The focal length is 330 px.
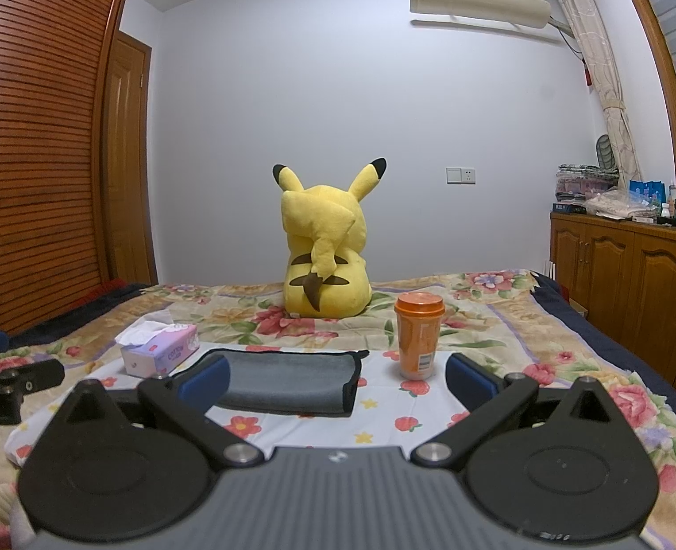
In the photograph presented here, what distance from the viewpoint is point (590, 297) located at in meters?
1.282

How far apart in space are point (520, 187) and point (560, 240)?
0.396 meters

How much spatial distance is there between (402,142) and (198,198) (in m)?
1.299

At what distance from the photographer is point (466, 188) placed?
1.733 metres

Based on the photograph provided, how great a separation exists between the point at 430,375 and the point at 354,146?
1530 mm

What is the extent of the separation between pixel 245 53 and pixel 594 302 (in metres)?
2.452

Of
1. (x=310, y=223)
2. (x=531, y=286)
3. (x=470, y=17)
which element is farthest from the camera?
(x=470, y=17)

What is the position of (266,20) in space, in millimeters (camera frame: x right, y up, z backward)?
(-464, 1651, -1612)

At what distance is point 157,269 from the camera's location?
6.791 ft

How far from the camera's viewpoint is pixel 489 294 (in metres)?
0.964

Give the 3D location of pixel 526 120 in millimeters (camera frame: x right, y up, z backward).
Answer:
(1135, 938, -1579)

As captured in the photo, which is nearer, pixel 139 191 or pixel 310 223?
pixel 310 223

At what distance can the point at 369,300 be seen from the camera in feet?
3.295

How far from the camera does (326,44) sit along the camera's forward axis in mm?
1627

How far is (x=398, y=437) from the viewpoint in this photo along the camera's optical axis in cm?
37.5

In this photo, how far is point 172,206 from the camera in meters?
1.955

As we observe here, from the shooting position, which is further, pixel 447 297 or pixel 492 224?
pixel 492 224
